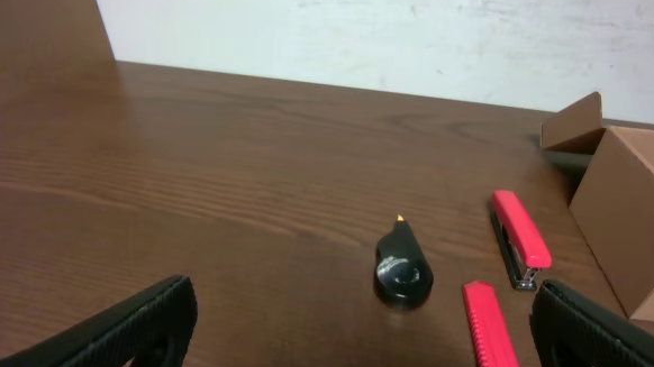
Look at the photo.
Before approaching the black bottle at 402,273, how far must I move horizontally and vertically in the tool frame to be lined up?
right by 0.032 metres, then down by 0.121 metres
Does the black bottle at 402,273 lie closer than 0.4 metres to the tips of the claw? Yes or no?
yes
